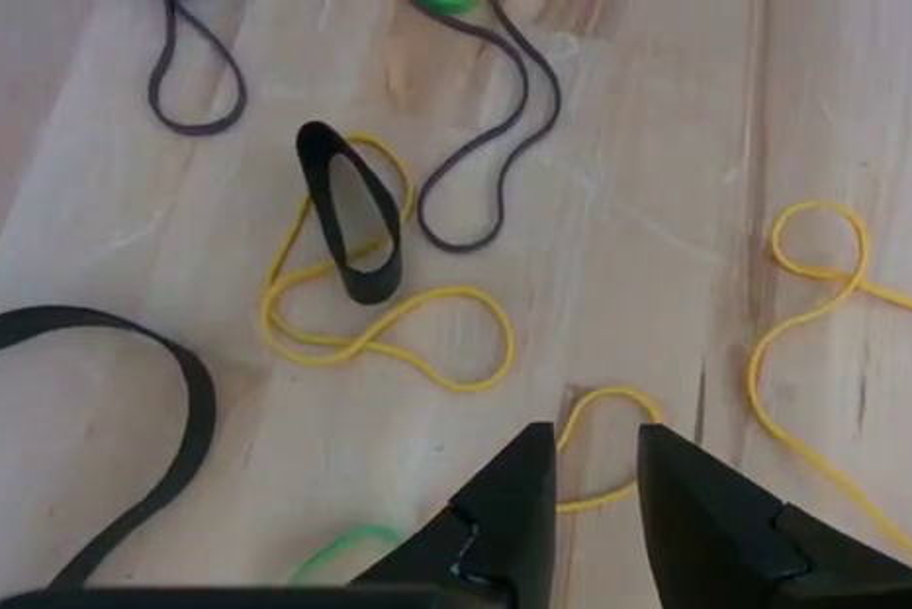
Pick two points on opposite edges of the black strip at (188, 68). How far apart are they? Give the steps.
Real size ≈ 2.9 cm
Edges: (155, 62), (245, 80)
Apparent size = √((245 - 155)² + (80 - 62)²) = 92 px
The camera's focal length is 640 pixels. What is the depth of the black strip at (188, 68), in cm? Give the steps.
Depth = focal length × real size / apparent size = 640 × 2.9 / 92 = 20.2 cm
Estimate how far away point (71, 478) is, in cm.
17.7
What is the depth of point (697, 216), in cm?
22.0
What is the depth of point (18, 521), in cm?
17.3
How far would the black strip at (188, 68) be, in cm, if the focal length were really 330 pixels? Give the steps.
Depth = focal length × real size / apparent size = 330 × 2.9 / 92 = 10.4 cm
